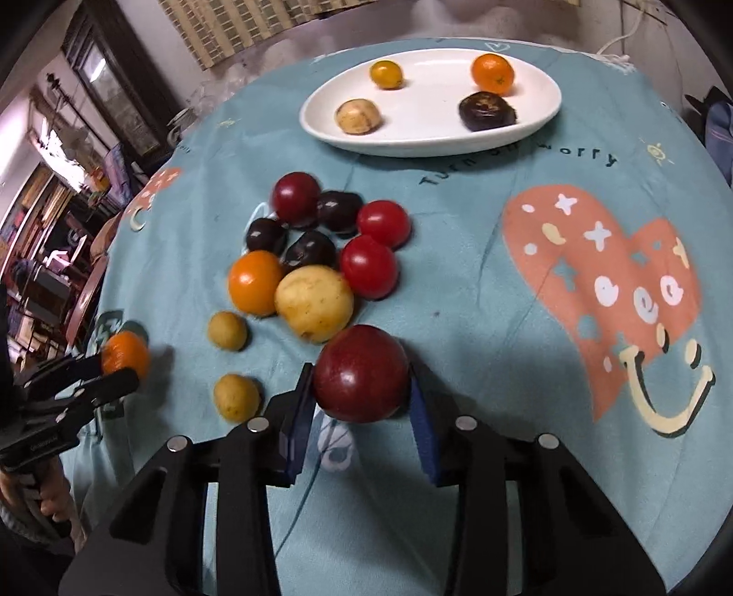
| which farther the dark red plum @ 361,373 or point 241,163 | Point 241,163. |
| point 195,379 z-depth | 16.8 centimetres. |
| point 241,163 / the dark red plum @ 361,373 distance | 29.4 centimetres. |
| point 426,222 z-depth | 16.2 centimetres. |
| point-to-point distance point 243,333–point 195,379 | 5.8 centimetres. |
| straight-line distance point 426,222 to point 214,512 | 22.5 centimetres. |
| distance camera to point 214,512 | 11.8 centimetres. |
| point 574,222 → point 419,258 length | 10.3 centimetres. |
